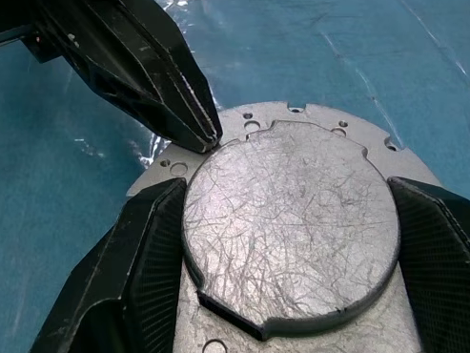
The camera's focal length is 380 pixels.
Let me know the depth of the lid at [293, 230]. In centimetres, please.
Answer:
Around 8.8 centimetres.
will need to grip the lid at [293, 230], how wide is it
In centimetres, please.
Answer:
Around 5.4 centimetres.
